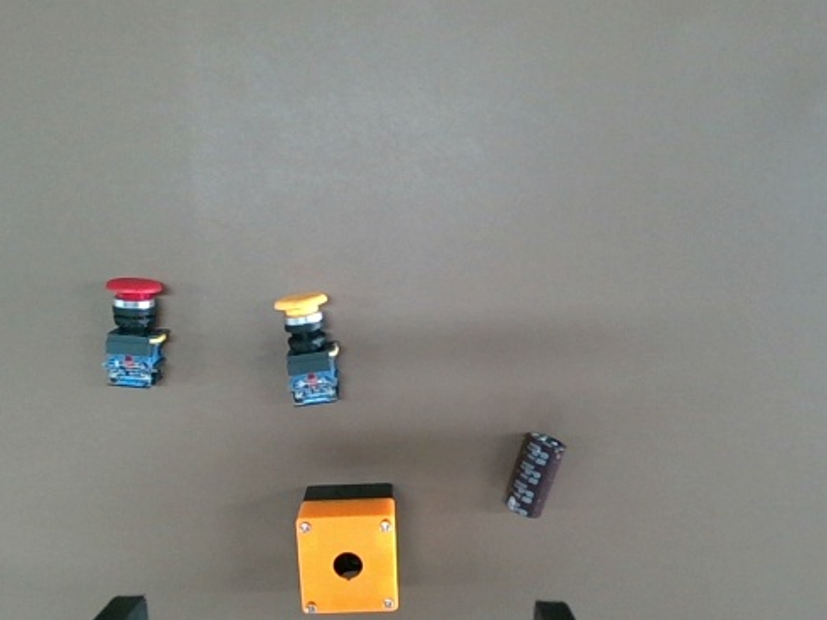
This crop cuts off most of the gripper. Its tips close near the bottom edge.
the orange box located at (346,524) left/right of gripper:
left
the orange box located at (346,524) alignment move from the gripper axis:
2 cm left, then 8 cm down
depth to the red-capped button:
47 cm
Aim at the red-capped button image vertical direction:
up
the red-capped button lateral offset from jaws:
17 cm left
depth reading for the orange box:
48 cm
